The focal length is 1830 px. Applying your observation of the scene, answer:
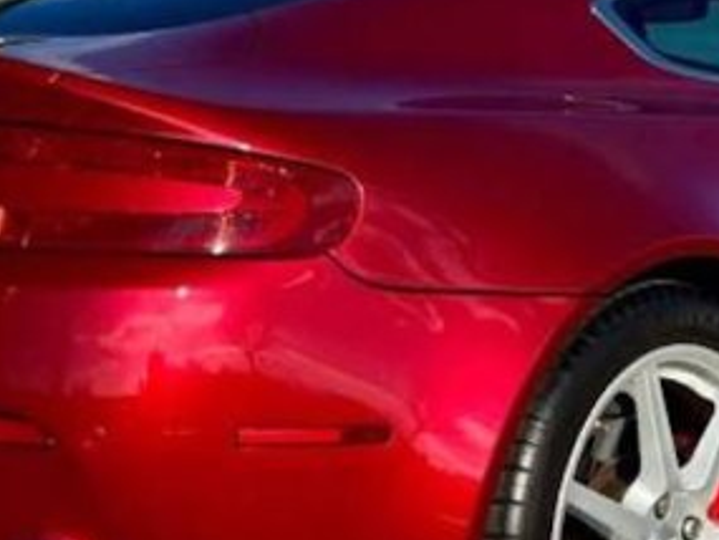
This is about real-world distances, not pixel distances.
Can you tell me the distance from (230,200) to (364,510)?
0.46 metres

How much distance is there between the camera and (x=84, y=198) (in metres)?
2.56

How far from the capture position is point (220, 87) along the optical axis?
2.65 m

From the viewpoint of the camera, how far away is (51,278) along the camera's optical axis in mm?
2522

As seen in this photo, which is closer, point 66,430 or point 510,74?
point 66,430

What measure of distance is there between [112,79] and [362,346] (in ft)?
1.74

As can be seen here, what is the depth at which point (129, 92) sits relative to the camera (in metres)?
2.59

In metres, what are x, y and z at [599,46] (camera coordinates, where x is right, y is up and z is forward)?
(0.41, 0.39, 3.12)

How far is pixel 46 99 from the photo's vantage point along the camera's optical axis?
2.61 metres

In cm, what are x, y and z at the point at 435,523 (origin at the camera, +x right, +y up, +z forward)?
(11, -35, 254)

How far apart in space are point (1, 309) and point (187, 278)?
0.26m

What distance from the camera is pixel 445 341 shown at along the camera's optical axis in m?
2.56

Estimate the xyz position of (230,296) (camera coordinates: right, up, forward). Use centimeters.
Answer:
(-17, -3, 247)

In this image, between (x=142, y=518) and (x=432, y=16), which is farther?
(x=432, y=16)

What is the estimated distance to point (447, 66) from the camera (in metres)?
2.90

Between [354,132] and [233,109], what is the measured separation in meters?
0.18

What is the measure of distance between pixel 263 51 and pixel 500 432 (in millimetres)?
689

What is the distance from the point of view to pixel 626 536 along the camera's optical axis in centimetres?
289

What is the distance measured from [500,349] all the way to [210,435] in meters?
0.43

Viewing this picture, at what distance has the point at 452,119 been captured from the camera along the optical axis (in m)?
2.76
